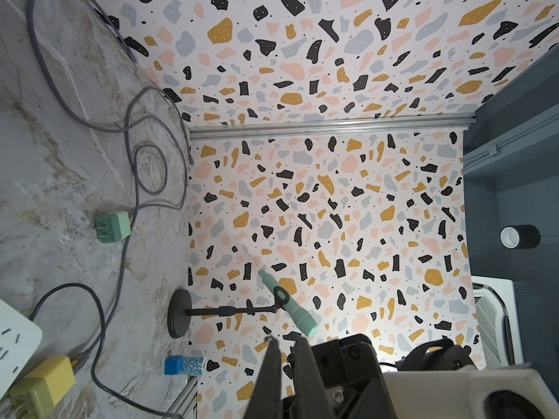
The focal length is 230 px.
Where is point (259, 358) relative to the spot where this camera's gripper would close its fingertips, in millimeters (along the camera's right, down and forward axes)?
(-66, 393, 644)

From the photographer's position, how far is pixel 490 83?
652 millimetres

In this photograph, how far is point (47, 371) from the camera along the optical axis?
0.26 metres

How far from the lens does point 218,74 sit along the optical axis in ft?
1.89

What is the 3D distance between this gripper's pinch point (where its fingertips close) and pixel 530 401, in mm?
110

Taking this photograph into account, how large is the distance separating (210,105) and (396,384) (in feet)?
2.35

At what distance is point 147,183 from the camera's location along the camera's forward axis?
1.668 feet

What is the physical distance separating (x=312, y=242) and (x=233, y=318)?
1.118 ft

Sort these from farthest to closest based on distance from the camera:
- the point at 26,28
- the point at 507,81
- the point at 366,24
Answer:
the point at 507,81 > the point at 366,24 > the point at 26,28

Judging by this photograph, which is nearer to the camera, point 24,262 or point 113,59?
point 24,262

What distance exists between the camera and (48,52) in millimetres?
315

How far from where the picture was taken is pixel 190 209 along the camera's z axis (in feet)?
2.58

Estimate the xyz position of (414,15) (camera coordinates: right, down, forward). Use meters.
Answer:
(0.261, -0.348, 0.458)

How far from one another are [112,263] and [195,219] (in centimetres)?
38.7

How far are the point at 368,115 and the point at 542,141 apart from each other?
7.408ft

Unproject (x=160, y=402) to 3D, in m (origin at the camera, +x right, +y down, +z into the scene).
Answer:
(-0.263, 0.401, 0.514)

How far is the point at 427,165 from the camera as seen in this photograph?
817 mm

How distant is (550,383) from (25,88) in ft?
1.64

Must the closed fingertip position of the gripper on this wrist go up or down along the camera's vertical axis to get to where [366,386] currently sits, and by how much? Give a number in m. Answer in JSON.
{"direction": "down", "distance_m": 0.042}

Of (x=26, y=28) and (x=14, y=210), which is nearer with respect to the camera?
(x=14, y=210)

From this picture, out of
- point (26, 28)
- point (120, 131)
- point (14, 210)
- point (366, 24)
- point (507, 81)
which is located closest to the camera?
point (14, 210)

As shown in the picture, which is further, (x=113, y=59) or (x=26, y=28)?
(x=113, y=59)

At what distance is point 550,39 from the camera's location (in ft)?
1.72

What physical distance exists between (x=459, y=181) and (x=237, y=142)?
0.79 meters

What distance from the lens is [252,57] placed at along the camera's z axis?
53.3 centimetres

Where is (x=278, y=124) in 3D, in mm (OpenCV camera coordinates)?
(-1, -262, 793)

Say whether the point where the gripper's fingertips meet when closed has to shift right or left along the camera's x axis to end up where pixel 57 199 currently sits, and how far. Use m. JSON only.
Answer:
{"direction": "left", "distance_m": 0.287}
